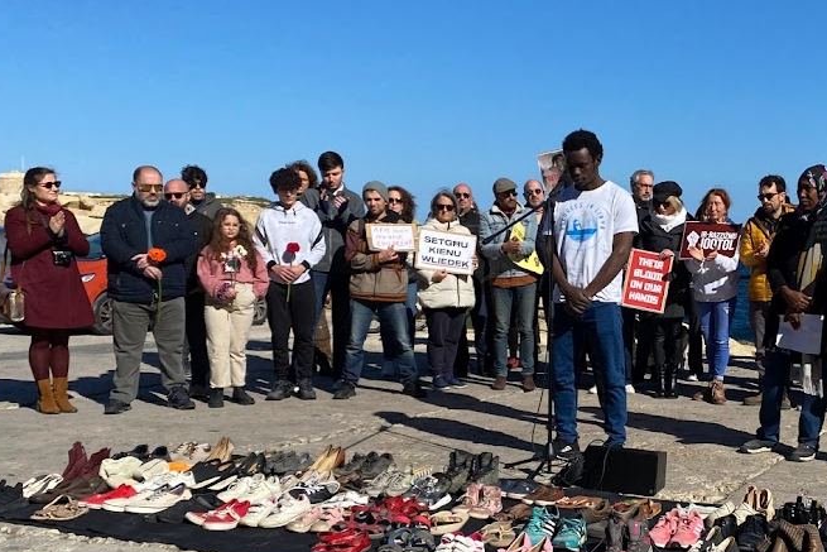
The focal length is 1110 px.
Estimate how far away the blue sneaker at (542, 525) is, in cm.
566.4
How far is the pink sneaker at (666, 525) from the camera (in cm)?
577.1
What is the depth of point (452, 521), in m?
5.918
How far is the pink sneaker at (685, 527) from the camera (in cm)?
573.4
